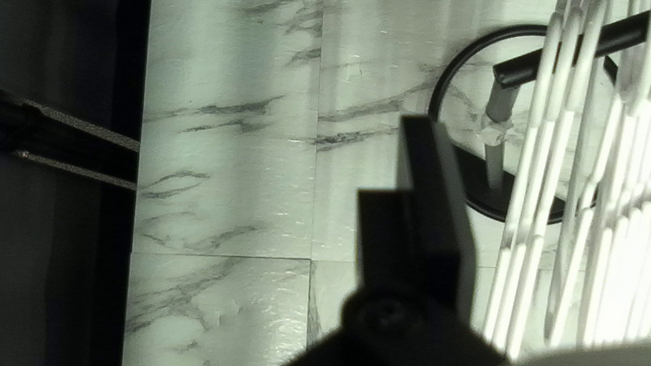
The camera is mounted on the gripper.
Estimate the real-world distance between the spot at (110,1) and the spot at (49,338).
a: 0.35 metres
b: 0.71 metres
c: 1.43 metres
a: 0.35 metres
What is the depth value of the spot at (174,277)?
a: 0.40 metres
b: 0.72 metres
b: 0.72 metres
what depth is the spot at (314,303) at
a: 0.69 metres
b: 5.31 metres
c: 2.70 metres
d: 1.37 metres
a: 0.69 metres
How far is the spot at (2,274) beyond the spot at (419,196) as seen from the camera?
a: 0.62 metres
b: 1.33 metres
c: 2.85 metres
a: 0.62 metres
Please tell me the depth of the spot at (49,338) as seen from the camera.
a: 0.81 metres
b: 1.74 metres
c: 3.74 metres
a: 0.81 metres
